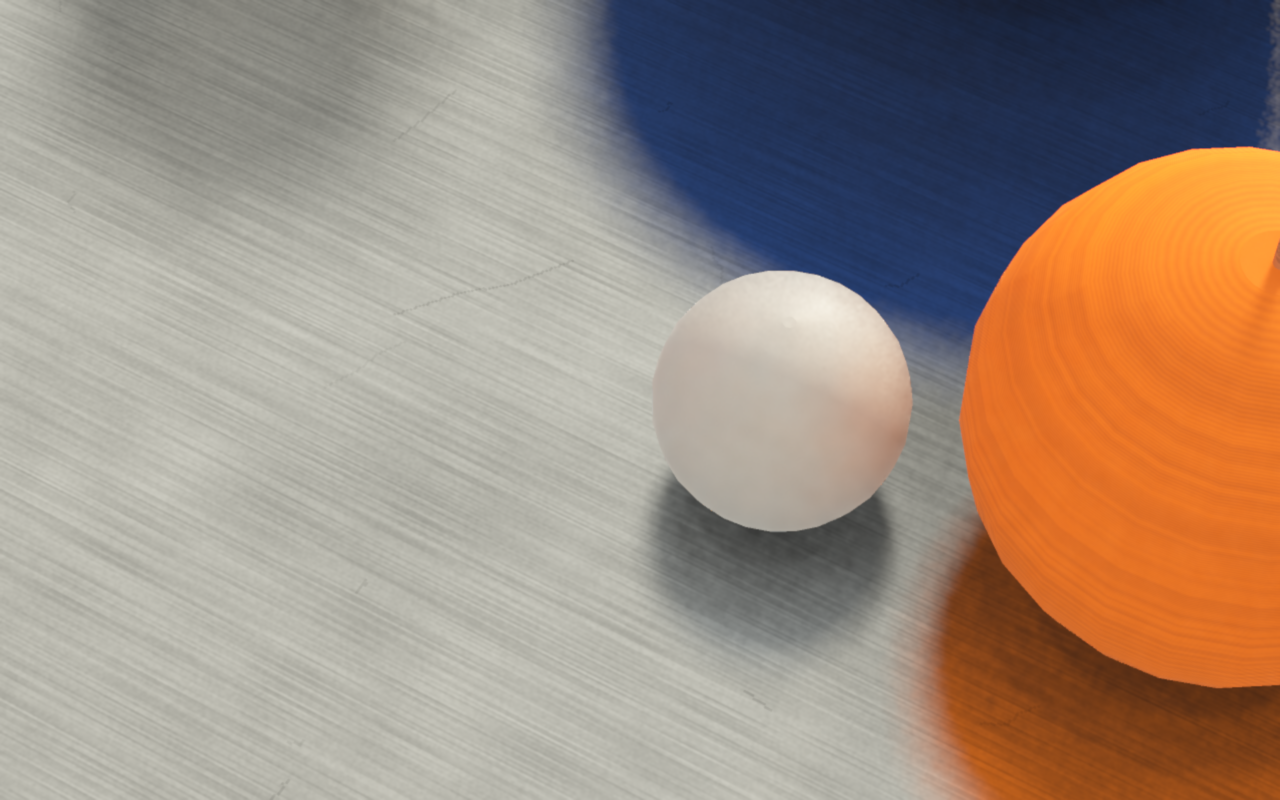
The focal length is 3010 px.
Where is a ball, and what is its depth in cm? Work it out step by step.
Pixel: (781, 400)
Edges: (652, 401), (911, 401)
Span in the image = 911 − 652 = 259 px
Actual span ≈ 3.9 cm
Distance = focal length × actual span ÷ span in the image = 3010 × 3.9 ÷ 259 = 45.3 cm
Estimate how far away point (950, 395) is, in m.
0.486
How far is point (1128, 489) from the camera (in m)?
0.407
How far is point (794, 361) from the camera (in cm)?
44.1
